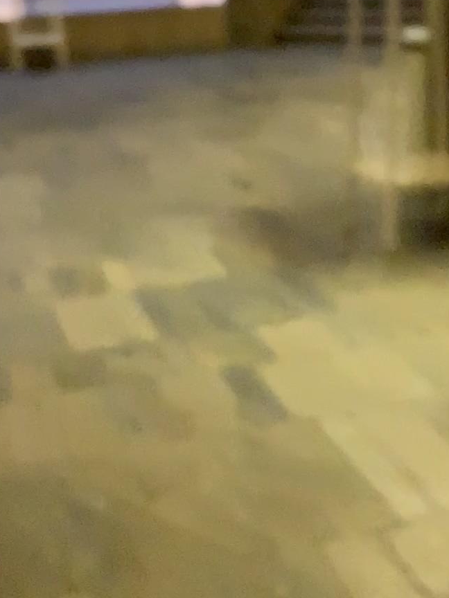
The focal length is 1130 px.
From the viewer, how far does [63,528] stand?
2.67 m

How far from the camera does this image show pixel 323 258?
457 centimetres

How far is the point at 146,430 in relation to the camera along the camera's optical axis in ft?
10.3

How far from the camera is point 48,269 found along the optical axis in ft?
15.2

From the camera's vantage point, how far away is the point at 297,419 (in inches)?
125

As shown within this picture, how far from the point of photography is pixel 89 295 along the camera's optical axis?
14.1 feet

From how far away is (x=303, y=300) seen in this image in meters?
4.12

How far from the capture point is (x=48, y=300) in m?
4.27

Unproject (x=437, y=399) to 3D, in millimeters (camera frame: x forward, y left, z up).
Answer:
(3242, -607, -283)

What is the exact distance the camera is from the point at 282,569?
2.46m
